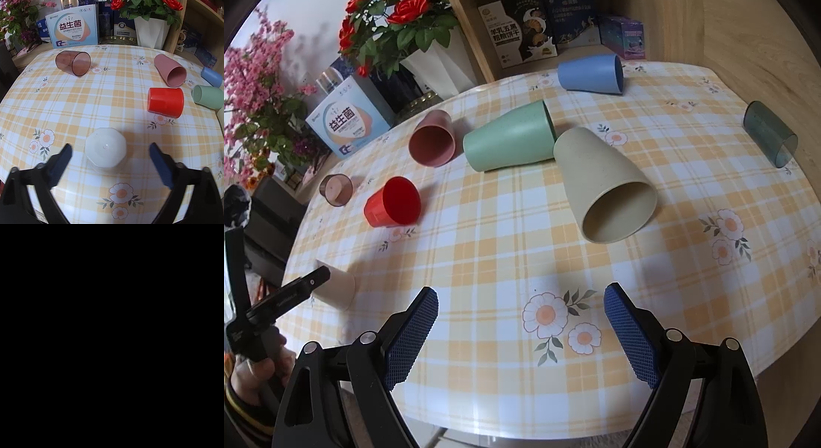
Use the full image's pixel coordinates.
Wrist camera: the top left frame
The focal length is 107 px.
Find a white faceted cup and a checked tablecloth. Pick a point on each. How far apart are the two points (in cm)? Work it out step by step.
White faceted cup: pixel (105, 149), depth ≈ 11.4 cm
Checked tablecloth: pixel (76, 107), depth ≈ 22.3 cm
Offset in the image plane ≈ 8.7 cm
Depth offset = 22.3 − 11.4 = 10.9 cm
Straight-line distance = √(offset in the image plane² + depth offset²) = √(8.7² + 10.9²) = 13.9 cm
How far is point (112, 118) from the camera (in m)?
0.209
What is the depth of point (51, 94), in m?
0.245
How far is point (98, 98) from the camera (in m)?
0.235
